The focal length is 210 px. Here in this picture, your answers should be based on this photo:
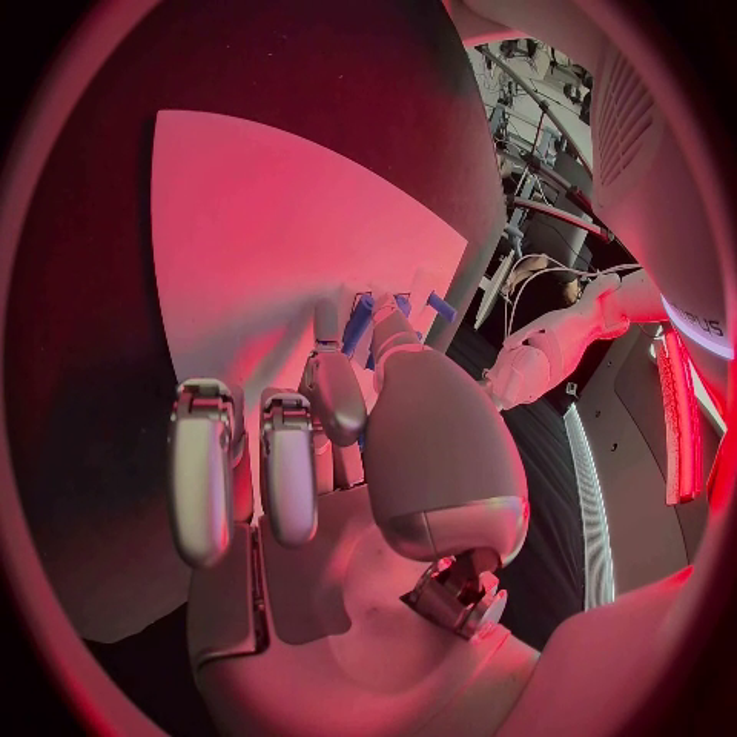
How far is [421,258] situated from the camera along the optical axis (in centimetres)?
21.4

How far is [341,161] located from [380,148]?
34 millimetres

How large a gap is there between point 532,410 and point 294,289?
2500mm

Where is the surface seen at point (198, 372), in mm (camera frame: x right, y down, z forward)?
(-87, 2, 89)

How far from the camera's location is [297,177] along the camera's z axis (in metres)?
0.082

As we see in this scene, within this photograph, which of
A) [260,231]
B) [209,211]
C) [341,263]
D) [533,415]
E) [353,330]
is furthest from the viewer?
[533,415]

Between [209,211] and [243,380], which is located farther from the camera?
[243,380]

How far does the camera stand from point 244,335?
0.104 metres

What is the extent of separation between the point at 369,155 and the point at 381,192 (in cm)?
2.6

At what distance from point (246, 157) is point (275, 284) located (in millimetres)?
55

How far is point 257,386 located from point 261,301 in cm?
4.9

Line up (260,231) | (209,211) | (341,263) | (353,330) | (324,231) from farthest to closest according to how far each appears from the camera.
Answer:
(353,330) > (341,263) > (324,231) > (260,231) > (209,211)

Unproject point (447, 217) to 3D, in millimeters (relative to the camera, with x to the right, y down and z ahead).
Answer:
(104, -149, 217)

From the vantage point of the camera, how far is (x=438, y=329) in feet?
1.508

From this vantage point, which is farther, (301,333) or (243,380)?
(301,333)

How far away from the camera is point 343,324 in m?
0.165

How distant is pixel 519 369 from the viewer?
1.072 ft

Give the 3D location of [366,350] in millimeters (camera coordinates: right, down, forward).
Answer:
(3, -12, 190)

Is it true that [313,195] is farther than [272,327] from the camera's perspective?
No

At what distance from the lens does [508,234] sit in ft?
3.516

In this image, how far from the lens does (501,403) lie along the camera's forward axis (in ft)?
1.158

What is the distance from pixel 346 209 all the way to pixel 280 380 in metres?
0.104

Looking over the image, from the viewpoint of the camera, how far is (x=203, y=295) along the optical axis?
0.076 metres
